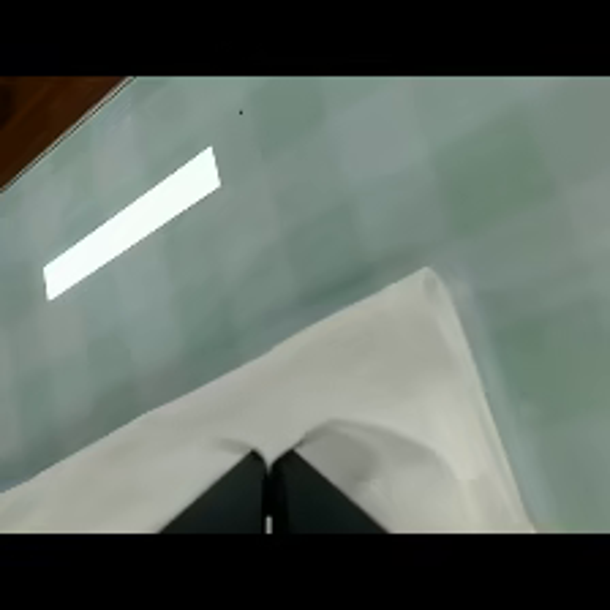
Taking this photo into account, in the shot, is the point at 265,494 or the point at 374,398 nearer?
the point at 265,494

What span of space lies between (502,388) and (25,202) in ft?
1.14

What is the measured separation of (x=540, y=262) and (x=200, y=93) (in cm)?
21.1

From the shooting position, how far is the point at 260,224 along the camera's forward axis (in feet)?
1.03

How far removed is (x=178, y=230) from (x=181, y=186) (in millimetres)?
24

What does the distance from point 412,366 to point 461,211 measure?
6.6cm

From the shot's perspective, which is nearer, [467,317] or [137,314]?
[467,317]

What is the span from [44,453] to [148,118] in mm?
220

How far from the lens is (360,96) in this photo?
28.6cm

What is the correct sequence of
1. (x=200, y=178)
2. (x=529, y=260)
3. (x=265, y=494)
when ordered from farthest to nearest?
(x=200, y=178)
(x=529, y=260)
(x=265, y=494)

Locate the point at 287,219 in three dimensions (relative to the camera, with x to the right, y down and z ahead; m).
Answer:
(0.011, -0.059, 0.304)

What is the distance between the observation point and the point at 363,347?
0.27m

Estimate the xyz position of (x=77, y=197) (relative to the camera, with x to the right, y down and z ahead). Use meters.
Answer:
(-0.122, -0.093, 0.407)

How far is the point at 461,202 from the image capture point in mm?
252

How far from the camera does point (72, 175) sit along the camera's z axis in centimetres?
41.2

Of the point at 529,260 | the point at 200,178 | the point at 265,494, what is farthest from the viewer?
the point at 200,178

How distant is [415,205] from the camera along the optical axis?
0.865ft

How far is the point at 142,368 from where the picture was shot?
35.5 centimetres

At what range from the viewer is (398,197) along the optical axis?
26.9cm

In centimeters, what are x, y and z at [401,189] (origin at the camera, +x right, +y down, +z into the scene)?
(5.9, -6.5, 26.8)

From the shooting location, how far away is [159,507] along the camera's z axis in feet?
1.08

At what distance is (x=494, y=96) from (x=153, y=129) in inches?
7.82

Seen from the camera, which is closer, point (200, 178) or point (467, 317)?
point (467, 317)
